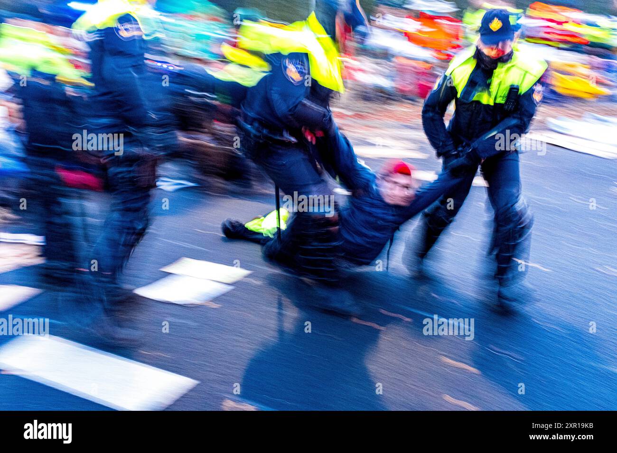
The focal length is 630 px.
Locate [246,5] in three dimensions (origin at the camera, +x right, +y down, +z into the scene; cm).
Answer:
(-117, -418, 1198)

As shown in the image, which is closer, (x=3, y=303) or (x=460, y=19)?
(x=3, y=303)

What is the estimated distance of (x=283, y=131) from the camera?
372 cm

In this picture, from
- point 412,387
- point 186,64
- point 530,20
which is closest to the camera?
point 412,387

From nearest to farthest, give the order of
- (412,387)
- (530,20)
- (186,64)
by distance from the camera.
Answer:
(412,387)
(186,64)
(530,20)

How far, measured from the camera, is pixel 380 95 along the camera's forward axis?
35.0 ft

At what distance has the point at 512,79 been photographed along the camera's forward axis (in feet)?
12.5

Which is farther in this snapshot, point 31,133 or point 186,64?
point 186,64

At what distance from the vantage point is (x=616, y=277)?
4691 millimetres

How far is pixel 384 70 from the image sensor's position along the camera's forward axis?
1132 centimetres

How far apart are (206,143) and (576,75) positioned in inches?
340

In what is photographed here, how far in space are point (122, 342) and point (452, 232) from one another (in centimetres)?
297

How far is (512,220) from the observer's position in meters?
3.85

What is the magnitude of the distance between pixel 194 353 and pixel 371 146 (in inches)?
199

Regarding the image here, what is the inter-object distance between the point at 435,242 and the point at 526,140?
485 cm

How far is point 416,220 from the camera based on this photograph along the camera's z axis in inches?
224

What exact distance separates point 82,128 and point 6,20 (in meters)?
0.66

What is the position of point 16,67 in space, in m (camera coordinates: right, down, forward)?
(-1.51, -0.82, 3.28)

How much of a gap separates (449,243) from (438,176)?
1.04m

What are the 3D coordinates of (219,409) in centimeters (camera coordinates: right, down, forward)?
(-43, 88, 305)

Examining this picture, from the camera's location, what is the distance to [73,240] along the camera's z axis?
12.3 ft

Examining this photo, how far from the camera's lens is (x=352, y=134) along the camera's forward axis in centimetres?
859

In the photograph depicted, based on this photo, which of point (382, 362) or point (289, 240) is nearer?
point (382, 362)
